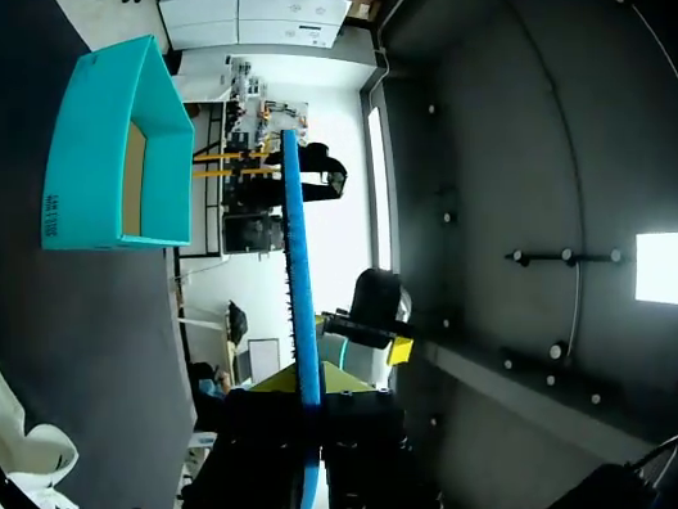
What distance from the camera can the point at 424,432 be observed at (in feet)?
10.716

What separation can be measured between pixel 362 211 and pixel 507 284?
76.78 inches

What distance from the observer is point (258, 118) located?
114.02 inches

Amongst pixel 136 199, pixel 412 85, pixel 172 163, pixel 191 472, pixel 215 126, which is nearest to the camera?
pixel 136 199

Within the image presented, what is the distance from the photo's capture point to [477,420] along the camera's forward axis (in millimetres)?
2439

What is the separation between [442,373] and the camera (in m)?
3.208

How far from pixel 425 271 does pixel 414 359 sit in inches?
44.37

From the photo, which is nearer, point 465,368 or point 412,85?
point 465,368

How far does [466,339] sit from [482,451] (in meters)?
1.440

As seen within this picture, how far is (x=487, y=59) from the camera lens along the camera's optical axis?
198.0 centimetres

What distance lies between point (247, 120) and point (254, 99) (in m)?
0.353

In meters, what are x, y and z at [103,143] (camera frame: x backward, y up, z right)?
(-0.206, 0.134, -0.270)

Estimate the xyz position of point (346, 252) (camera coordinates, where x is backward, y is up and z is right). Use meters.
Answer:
(-3.316, 0.023, 0.087)

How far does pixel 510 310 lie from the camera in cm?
220.7

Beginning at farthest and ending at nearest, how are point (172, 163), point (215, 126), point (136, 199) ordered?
point (215, 126)
point (172, 163)
point (136, 199)

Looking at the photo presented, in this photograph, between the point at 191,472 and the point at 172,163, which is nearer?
the point at 172,163

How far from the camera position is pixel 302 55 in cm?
249.9

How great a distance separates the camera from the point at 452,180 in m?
2.991

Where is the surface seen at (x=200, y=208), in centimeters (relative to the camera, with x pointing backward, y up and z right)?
(-277.2, 52.9, -155.8)

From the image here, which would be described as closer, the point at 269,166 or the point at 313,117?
the point at 269,166

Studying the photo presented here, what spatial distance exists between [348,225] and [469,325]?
189.1cm

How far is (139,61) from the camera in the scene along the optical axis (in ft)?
0.687

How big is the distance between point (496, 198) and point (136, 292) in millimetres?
2847
